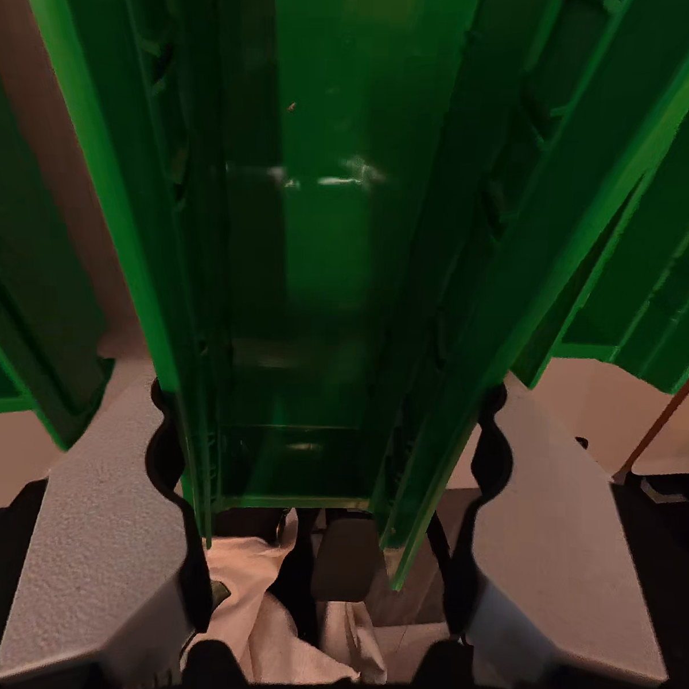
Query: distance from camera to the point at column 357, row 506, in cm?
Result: 23.5 cm
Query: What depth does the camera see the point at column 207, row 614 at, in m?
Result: 0.075 m
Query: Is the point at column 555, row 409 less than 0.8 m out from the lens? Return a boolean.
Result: true
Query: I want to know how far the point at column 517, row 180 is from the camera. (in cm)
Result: 11.8 cm
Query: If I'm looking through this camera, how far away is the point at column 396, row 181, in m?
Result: 0.180 m
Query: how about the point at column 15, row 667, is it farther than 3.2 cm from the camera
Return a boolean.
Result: true
